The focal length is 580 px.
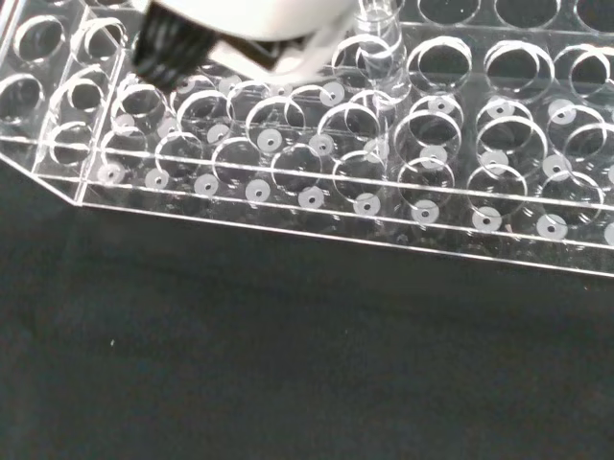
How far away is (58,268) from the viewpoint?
265mm

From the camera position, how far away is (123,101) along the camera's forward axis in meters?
0.270

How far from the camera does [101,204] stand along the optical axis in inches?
10.66

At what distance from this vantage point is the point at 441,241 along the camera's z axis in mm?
239

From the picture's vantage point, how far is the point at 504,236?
235 mm

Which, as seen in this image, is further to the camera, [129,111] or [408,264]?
[129,111]

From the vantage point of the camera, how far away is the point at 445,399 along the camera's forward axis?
22.1 centimetres

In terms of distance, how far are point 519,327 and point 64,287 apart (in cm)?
19.2

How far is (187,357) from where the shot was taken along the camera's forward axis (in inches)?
9.53

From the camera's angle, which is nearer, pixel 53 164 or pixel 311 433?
pixel 311 433

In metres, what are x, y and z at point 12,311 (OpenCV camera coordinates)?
(-0.131, 0.036, 0.262)

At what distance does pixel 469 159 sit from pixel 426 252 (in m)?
0.042

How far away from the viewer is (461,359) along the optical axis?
224mm

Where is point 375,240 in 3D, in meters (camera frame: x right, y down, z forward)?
(0.027, 0.004, 0.244)

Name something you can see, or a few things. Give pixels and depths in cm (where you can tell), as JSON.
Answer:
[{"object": "rack", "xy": [317, 206], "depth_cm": 25.1}, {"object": "clear test tube", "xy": [378, 43]}]

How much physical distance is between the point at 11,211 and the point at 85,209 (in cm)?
3.7

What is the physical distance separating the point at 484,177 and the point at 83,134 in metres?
0.174
